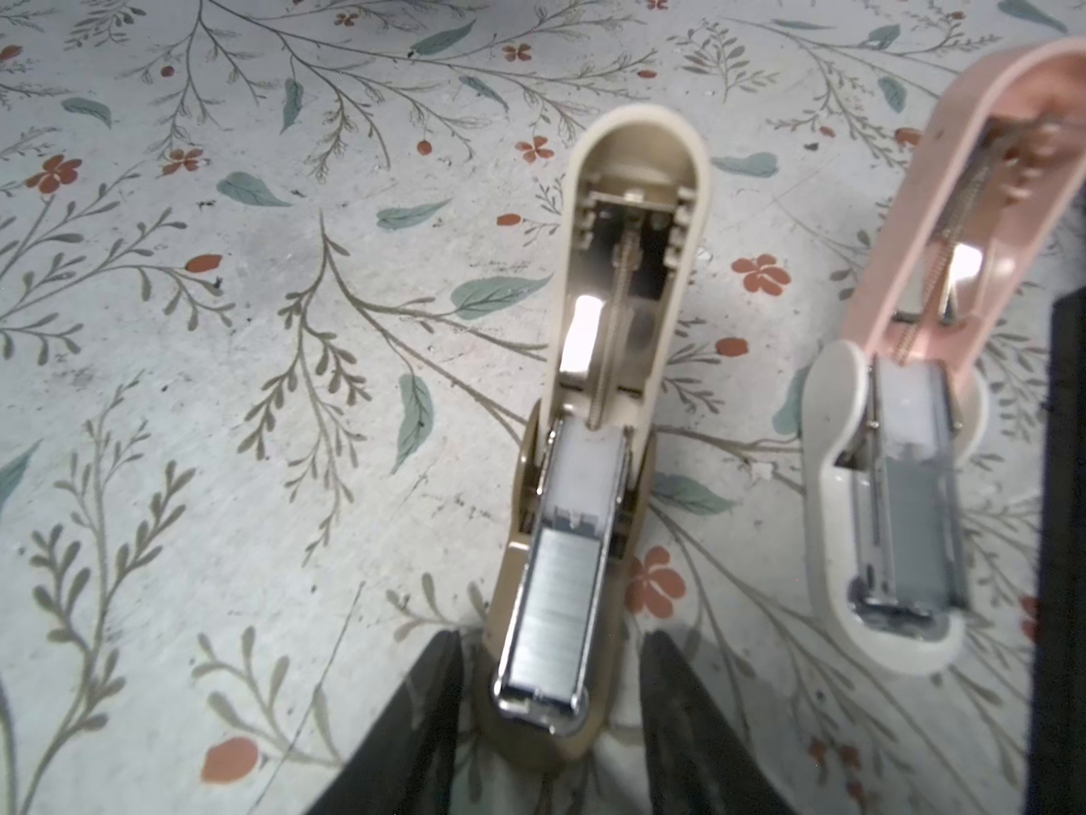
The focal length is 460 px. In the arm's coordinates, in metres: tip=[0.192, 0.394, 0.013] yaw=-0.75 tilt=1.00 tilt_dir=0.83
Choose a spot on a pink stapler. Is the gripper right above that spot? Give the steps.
Pink stapler: at (1027, 114)
Going straight down, the gripper lands at: (547, 657)
Gap right in the image ~ 0.088 m
Gap up in the image ~ 0.078 m
Image right, in the arm's axes = (cos(yaw), sin(yaw)) = (cos(-0.75), sin(-0.75)) = (0.732, -0.682)
Image up, in the arm's axes = (-sin(yaw), cos(yaw)) = (0.682, 0.732)
Move = gap right * image right + gap up * image up = 0.088 * (0.732, -0.682) + 0.078 * (0.682, 0.732) = (0.118, -0.003) m
Goal = tip + move = (0.192, 0.394) + (0.118, -0.003) = (0.310, 0.391) m
Length of the move = sqrt(0.118**2 + (-0.003)**2) = 0.118 m
Lined up (within 0.02 m)? 0.118 >= 0.02, so no
